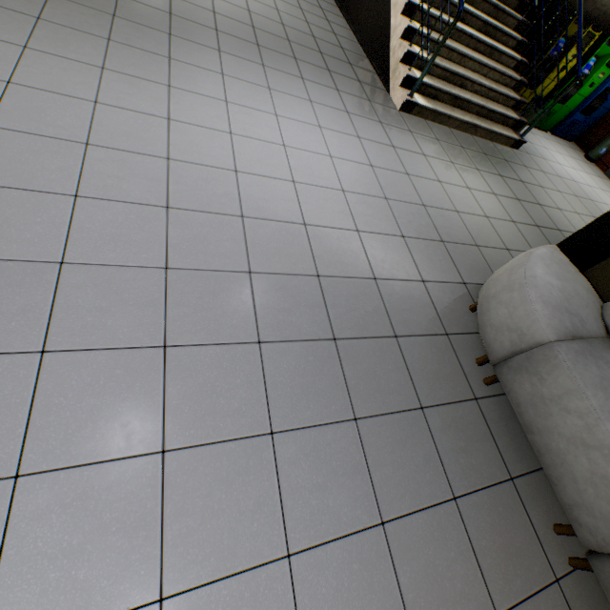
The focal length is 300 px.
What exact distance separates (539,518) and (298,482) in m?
1.57

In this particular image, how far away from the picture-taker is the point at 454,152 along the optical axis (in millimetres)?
4355

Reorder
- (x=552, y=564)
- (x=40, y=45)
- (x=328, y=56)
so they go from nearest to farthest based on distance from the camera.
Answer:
(x=552, y=564) < (x=40, y=45) < (x=328, y=56)

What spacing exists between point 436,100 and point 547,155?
10.1 ft

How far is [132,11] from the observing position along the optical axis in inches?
124

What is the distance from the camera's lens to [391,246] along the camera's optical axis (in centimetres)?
270

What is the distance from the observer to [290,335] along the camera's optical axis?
6.16 feet

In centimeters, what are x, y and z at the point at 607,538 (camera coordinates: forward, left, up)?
(158, -157, -122)

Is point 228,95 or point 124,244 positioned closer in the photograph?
point 124,244

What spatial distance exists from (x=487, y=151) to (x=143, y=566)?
6.19m

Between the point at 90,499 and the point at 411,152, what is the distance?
171 inches

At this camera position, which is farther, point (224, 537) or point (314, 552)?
point (314, 552)

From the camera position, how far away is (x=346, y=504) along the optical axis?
59.4 inches

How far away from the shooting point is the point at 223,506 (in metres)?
1.33

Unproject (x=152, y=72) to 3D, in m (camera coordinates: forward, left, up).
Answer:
(2.73, 1.37, 2.08)

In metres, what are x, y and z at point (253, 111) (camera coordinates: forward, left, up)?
(3.00, 0.51, 1.90)

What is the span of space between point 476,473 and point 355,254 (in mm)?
1691

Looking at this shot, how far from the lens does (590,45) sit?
5.41m

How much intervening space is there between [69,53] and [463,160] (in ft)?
14.9

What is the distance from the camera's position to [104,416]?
4.39 feet

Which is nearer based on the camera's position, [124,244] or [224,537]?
[224,537]

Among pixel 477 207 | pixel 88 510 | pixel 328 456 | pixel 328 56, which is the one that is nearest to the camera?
pixel 88 510

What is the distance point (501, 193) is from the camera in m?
4.22
